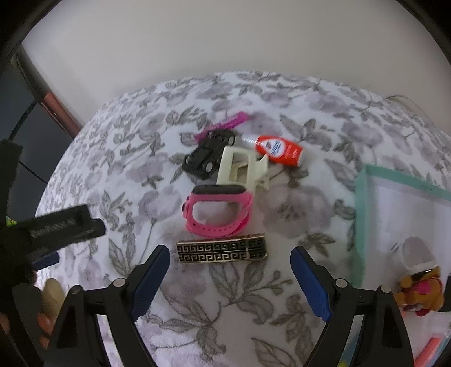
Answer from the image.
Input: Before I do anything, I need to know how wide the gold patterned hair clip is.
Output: about 2.1 centimeters
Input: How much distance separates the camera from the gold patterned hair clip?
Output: about 14.2 centimeters
